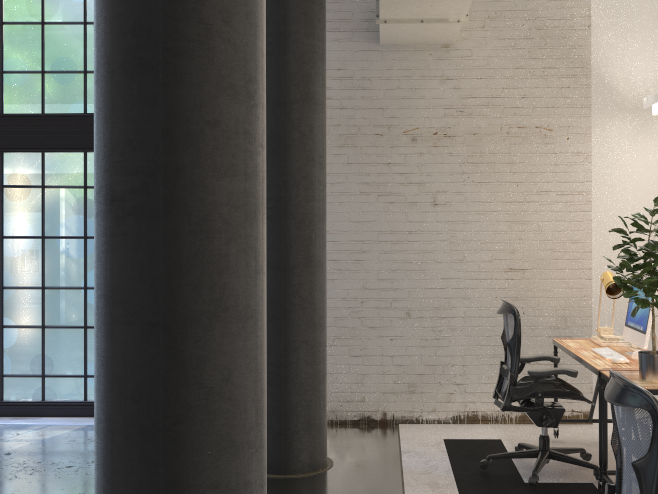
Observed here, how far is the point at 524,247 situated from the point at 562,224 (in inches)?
13.8

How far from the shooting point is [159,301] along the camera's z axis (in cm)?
255

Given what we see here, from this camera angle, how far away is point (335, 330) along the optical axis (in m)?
7.06

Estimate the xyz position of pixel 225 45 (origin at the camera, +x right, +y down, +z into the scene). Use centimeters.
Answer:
(-30, -59, 258)

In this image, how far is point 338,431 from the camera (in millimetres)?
6836

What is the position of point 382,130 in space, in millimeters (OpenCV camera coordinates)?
(425, -924, 6992)

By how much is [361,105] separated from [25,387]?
365 centimetres

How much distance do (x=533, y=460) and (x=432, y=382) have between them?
127 cm

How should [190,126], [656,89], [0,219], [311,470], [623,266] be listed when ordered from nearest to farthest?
[190,126], [623,266], [311,470], [656,89], [0,219]

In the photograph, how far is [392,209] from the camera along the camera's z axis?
7007mm

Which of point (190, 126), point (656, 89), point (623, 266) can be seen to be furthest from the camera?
point (656, 89)

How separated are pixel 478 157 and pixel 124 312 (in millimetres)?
4802

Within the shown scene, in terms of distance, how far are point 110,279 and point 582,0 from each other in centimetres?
541

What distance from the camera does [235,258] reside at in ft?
8.61

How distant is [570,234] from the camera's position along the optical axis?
6.93 m

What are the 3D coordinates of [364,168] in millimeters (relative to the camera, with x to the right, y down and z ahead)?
(282, -623, 7010)

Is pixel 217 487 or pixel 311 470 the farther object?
pixel 311 470

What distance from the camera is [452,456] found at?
6059 mm

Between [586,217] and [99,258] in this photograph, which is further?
[586,217]

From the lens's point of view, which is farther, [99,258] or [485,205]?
[485,205]

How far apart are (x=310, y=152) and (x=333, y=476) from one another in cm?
206

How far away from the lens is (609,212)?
690 centimetres

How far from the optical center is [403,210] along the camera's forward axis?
7000mm
